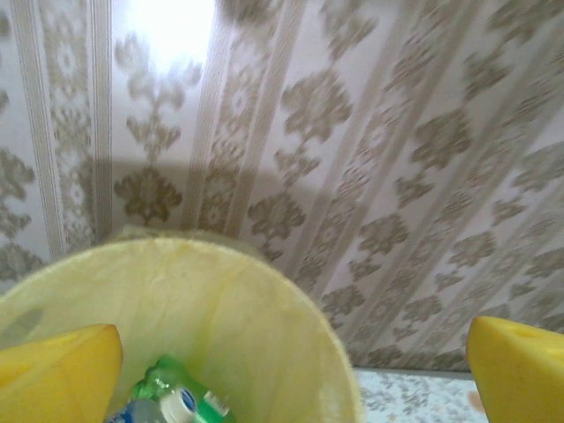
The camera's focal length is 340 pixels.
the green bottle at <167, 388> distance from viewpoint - 36.7 centimeters
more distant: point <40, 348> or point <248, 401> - point <248, 401>
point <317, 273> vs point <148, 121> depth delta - 15.4 centimeters
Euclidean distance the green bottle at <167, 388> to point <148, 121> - 27.8 centimeters
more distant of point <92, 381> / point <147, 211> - point <147, 211>
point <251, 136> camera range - 33.3 centimeters
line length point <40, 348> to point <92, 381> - 1.5 centimeters
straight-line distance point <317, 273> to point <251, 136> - 22.0 centimeters
